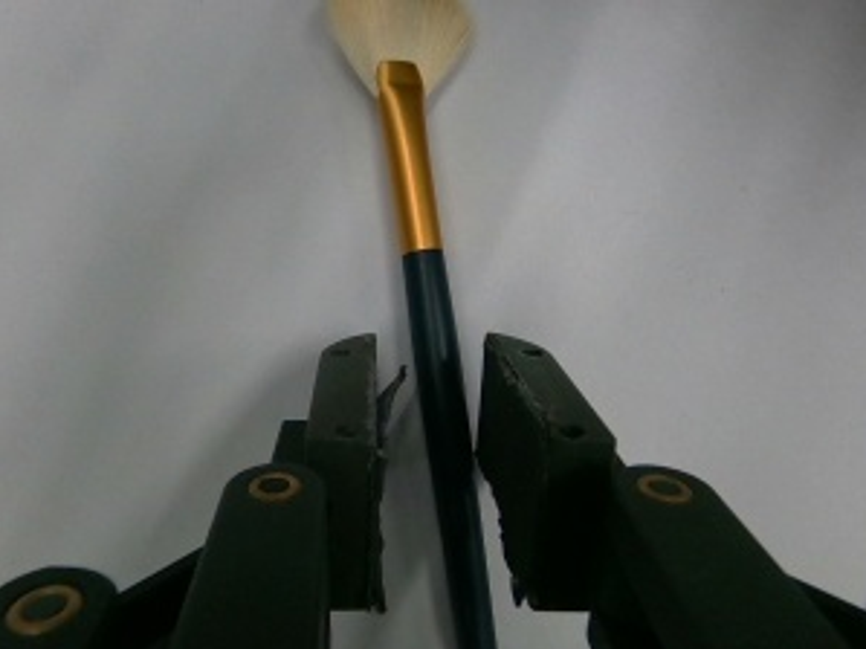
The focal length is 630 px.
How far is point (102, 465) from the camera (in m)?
0.107
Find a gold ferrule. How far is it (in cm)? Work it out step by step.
Pixel: (401, 82)
Endpoints: (398, 63), (419, 250)
Apparent size = √((419 − 398)² + (250 − 63)²) = 188 px
Real size ≈ 3.2 cm
Depth = focal length × real size ÷ apparent size = 630 × 3.2 ÷ 188 = 10.7 cm
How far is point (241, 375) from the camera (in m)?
0.111
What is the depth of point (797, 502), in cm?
11.7
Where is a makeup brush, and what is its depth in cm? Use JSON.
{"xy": [404, 36], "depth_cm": 11.0}
